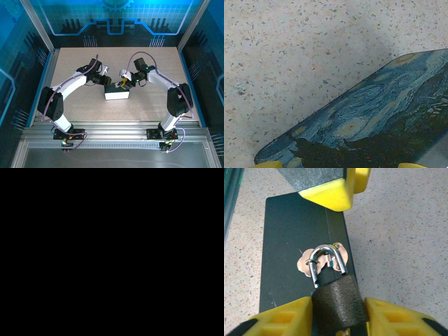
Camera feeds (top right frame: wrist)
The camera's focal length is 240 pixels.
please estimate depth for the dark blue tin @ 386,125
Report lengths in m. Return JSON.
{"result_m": 0.131}
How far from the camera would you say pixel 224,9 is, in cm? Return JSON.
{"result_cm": 18.8}
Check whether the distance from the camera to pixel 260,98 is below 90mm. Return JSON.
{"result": false}
